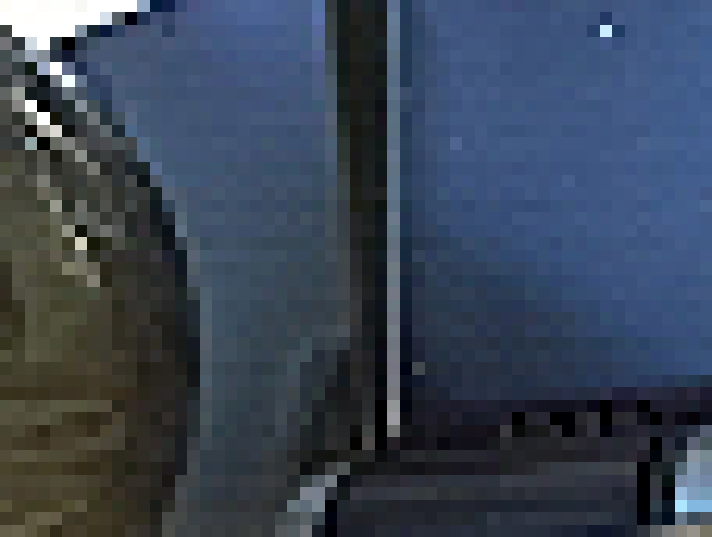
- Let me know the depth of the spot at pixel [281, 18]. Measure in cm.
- 55.8 cm.
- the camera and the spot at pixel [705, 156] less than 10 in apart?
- No.
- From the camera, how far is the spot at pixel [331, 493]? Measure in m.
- 0.471 m.
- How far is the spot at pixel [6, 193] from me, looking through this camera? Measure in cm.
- 30.0 cm.
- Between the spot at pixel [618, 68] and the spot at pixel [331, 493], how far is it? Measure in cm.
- 22.1 cm.
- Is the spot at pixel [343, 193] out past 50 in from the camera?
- No.
